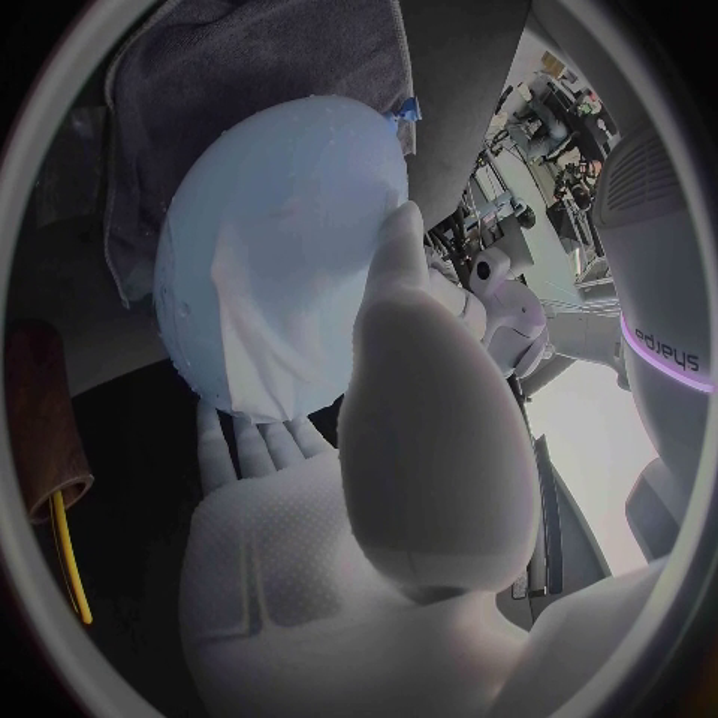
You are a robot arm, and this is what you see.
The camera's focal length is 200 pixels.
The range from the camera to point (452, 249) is 27.6 in.
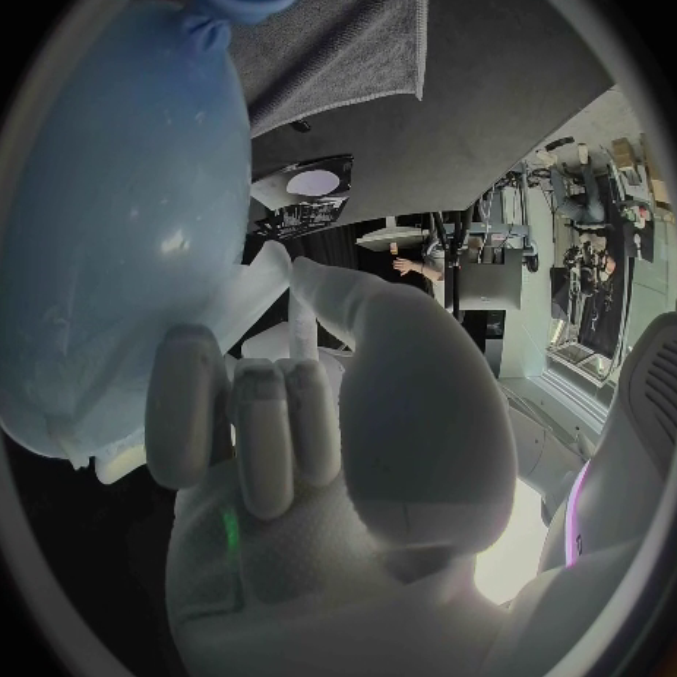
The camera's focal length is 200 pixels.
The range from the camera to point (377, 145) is 7.6 in.
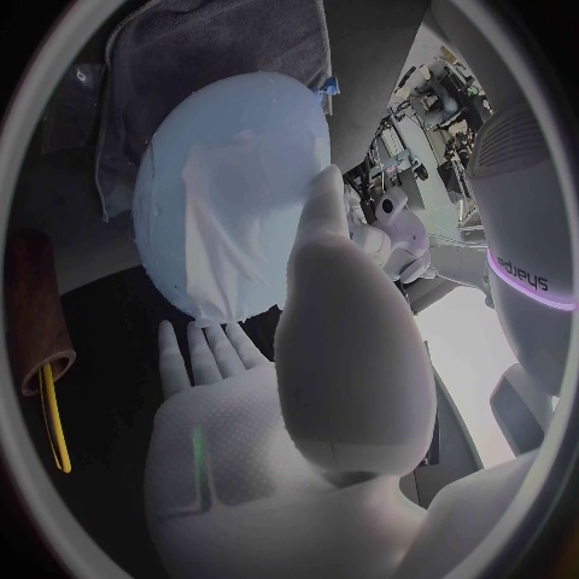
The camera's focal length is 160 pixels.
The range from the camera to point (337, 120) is 9.8 in.
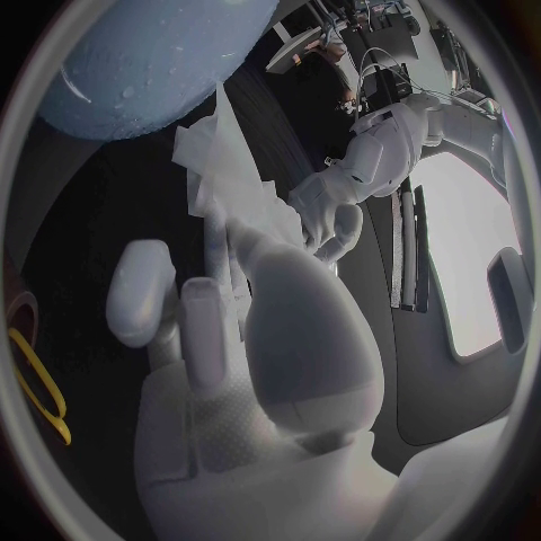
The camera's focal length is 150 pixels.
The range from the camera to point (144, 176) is 16.5 in.
